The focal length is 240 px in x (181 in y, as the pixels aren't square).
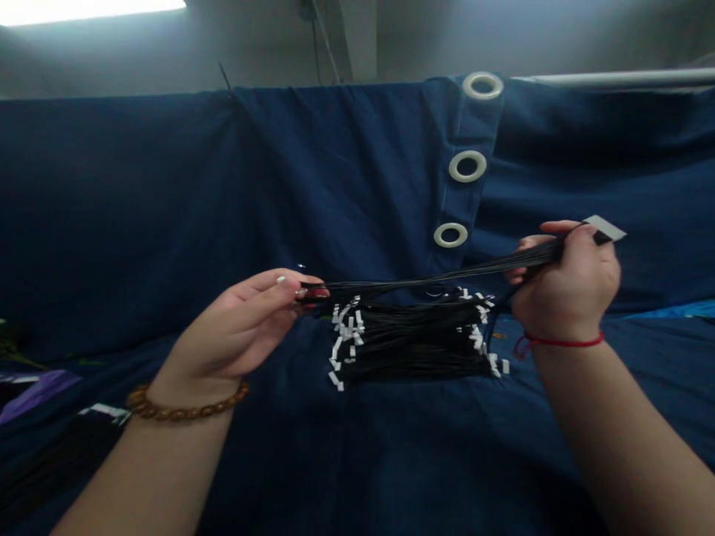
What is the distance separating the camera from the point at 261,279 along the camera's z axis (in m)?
0.194

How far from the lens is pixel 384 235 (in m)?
0.518

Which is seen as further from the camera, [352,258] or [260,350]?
[352,258]

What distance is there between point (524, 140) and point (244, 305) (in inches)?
23.52

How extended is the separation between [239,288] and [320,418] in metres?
0.301

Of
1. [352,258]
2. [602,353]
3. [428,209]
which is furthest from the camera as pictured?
[352,258]

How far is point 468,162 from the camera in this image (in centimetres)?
44.7

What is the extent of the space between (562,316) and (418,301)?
0.413 m

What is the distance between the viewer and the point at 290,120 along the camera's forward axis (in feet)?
1.476

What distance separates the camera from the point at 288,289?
6.55 inches

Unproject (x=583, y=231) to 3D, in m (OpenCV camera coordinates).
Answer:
(0.172, -0.037, 0.166)

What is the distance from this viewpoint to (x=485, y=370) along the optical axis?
0.371m

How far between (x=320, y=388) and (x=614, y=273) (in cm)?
43.0

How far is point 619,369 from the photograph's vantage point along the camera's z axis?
15.5 centimetres

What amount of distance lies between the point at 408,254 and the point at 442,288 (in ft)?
0.493

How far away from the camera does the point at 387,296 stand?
0.601 metres

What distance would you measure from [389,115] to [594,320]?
1.699 ft

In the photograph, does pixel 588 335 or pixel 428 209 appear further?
pixel 428 209

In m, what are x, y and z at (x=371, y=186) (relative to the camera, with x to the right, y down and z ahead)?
(0.030, -0.220, 0.481)

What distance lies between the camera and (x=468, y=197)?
469 millimetres

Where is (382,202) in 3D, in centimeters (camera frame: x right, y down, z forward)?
(5.4, -18.1, 49.2)

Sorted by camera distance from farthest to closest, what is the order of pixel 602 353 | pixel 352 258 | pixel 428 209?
pixel 352 258 → pixel 428 209 → pixel 602 353
